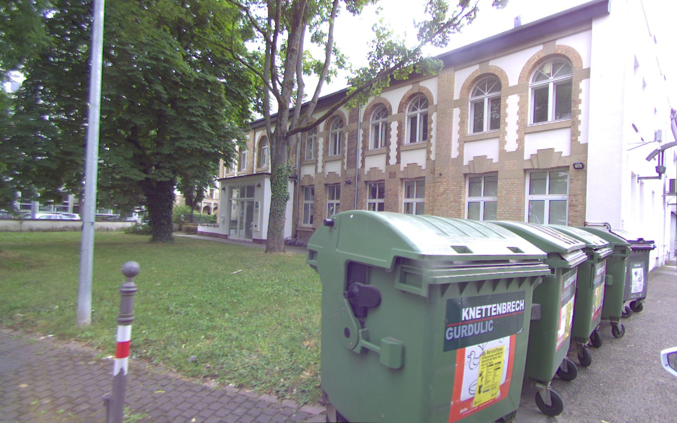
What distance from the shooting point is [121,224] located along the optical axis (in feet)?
85.7

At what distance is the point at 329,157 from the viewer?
1823 centimetres

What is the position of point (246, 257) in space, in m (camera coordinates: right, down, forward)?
(-2.58, 1.14, 9.42)

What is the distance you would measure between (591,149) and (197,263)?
1111cm

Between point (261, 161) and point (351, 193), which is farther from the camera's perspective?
point (261, 161)

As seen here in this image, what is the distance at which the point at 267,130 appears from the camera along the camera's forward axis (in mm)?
12664

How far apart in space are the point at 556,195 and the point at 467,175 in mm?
3081

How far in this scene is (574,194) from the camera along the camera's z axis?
10305mm

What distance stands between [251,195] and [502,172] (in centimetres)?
1345

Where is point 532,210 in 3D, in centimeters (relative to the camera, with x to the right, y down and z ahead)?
(651, -10, 1180)

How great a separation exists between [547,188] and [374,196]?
7053mm

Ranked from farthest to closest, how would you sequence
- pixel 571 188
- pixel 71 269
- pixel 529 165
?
pixel 529 165 → pixel 571 188 → pixel 71 269

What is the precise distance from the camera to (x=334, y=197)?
18310mm

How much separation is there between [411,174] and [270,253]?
6.97m

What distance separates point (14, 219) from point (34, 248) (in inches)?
605

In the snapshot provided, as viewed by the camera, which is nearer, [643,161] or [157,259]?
[157,259]

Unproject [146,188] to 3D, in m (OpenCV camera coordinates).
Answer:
(-8.38, -1.06, 14.98)

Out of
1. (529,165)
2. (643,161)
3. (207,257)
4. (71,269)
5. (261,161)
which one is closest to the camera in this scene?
(71,269)

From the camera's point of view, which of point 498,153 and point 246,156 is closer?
point 498,153

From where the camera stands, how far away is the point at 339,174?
17.7 metres

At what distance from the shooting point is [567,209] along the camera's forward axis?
409 inches

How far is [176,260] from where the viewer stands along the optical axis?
866cm

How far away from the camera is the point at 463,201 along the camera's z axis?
42.9 ft
